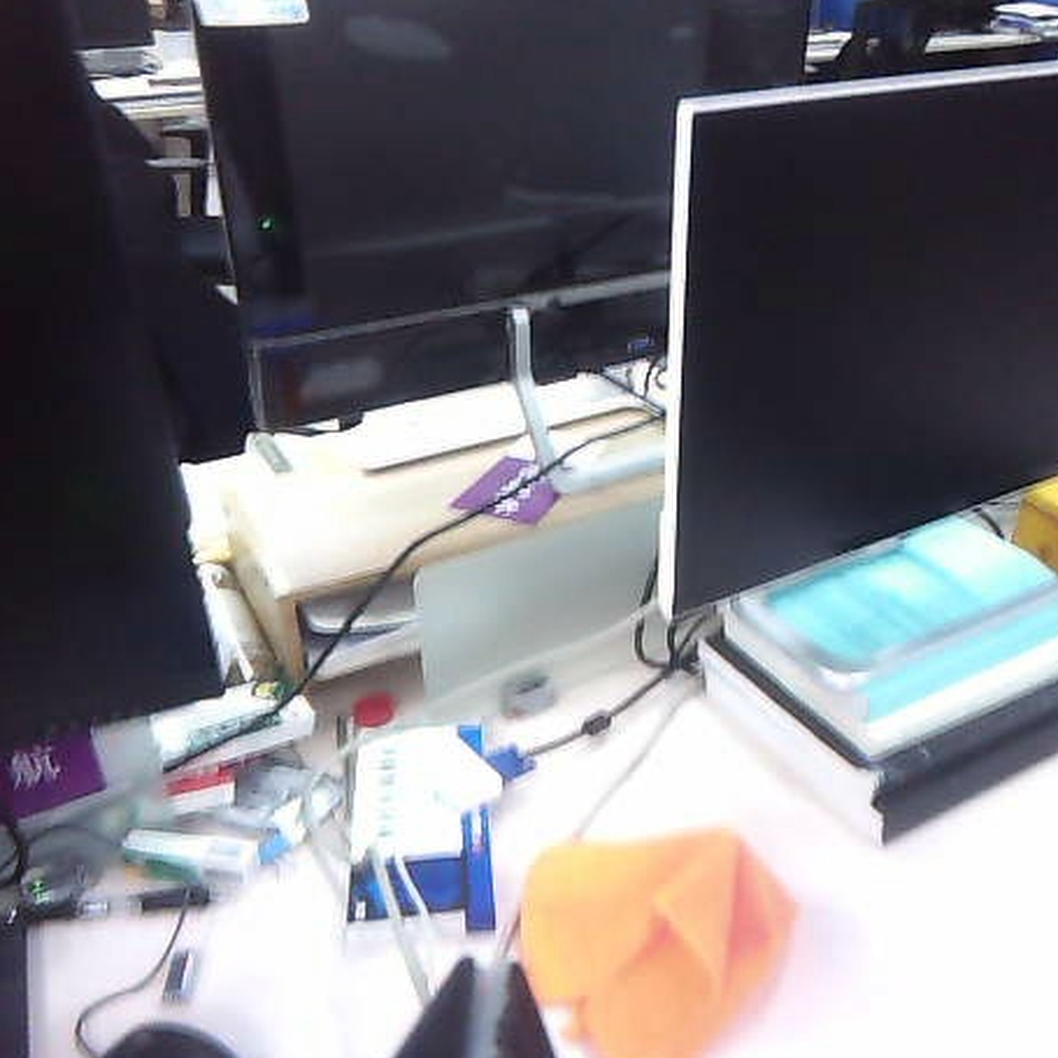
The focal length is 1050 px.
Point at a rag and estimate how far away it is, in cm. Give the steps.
Pixel: (654, 945)
Opposite edges: (564, 844), (736, 1023)
Size in the image = √((736 - 564)² + (1023 - 844)²) = 248 px
Actual size ≈ 15.2 cm
Depth = focal length × actual size / size in the image = 1050 × 15.2 / 248 = 64.4 cm
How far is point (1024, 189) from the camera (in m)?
0.69
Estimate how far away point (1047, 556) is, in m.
0.95
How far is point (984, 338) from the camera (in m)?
0.73
